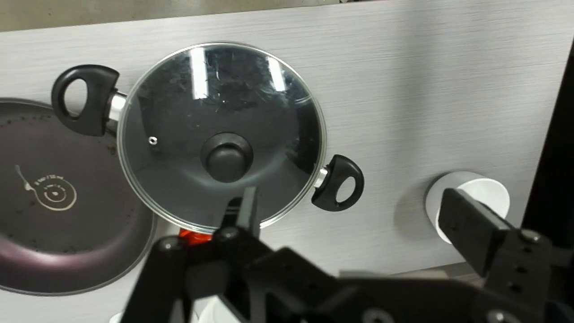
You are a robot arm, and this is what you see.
Edge to edge, how wide is the black knob?
[1] 0.034 metres
[2] 0.055 metres
=> [2]
how far away is the lid at column 222, row 129 from the camera in this shot
[1] 0.202 metres
[2] 0.109 metres
[3] 0.377 metres
=> [3]
